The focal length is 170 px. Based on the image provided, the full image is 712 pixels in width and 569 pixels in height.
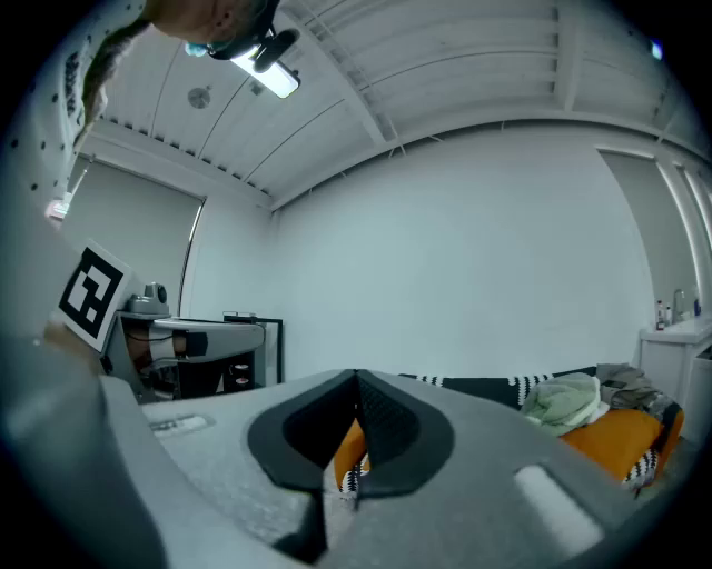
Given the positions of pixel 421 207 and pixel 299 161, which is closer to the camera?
pixel 421 207

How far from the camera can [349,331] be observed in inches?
54.28

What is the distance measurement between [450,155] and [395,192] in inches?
24.48

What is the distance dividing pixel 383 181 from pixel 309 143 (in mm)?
938

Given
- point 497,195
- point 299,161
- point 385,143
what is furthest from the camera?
point 299,161

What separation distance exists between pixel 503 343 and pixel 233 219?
3.062m

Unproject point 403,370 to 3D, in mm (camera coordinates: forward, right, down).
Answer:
(1094, 330, 608)

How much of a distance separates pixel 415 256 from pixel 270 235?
2158 millimetres

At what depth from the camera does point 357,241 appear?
4.944 ft

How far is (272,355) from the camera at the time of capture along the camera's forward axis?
1745mm

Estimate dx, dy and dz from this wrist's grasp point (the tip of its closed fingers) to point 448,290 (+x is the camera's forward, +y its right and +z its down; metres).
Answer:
(0.929, 0.620, -0.016)

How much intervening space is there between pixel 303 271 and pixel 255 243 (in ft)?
3.292

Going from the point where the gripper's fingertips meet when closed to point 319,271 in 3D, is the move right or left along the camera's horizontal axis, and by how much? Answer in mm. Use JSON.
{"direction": "left", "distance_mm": 372}

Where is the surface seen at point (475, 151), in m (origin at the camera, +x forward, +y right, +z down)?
(1.035, 1.023, -1.151)

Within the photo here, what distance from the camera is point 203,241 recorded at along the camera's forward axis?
1577mm

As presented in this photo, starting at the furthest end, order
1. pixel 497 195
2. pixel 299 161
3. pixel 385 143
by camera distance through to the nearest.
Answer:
pixel 299 161 → pixel 385 143 → pixel 497 195

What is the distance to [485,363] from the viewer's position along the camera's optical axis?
0.826 metres

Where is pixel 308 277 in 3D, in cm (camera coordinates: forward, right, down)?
(177.0, -51.8, -8.4)

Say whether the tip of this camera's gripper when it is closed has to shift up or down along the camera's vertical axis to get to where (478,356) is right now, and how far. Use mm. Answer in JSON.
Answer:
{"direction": "down", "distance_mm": 388}

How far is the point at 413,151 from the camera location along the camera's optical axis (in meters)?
1.362

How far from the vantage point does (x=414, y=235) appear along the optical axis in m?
1.235

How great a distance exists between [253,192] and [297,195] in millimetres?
731

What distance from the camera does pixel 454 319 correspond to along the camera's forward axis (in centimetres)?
98.5

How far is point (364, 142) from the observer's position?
147.9 centimetres

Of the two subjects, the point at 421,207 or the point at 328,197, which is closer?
the point at 421,207

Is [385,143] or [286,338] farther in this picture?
[286,338]

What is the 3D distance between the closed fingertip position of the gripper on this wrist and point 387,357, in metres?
1.193
